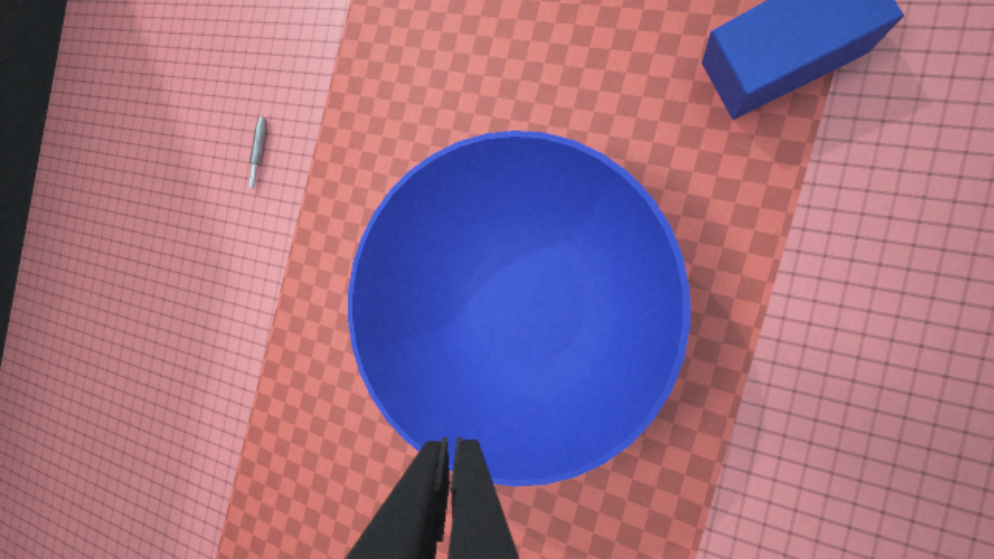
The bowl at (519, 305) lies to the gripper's right.
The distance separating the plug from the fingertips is 0.299 meters.
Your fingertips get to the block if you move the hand 0.145 meters to the right, 0.120 meters up and 0.125 meters forward.
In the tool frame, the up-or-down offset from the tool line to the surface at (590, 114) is 0.098 meters up.
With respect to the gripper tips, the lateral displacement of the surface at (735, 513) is 0.134 meters to the right.
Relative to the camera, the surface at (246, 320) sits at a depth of 0.325 meters.
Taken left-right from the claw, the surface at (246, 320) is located 0.167 meters to the left.
